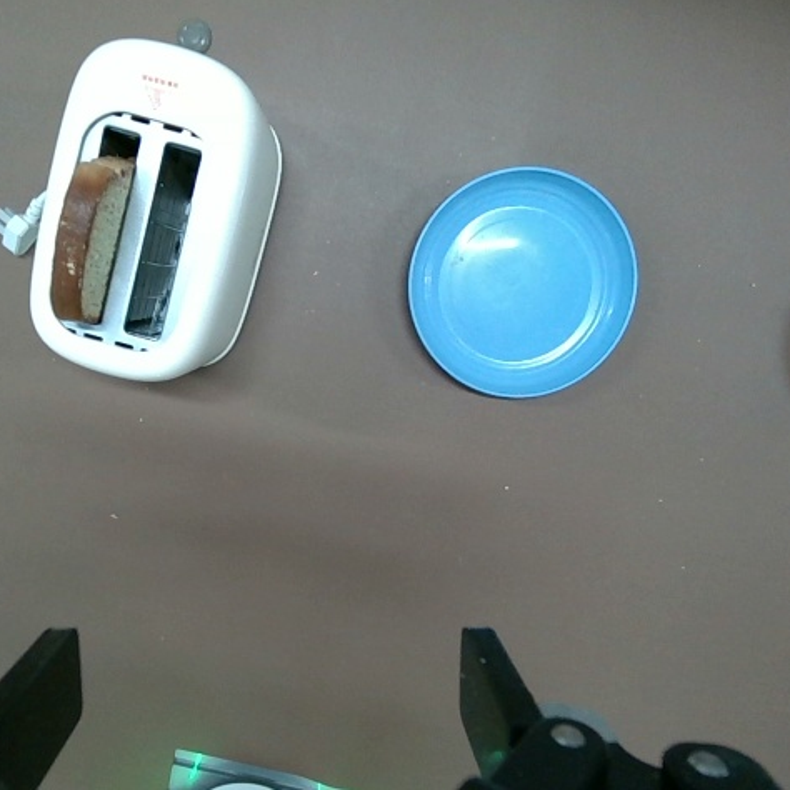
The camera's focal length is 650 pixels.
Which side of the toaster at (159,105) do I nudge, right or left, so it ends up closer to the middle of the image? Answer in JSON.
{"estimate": "left"}
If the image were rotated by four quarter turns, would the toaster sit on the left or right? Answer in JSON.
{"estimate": "left"}
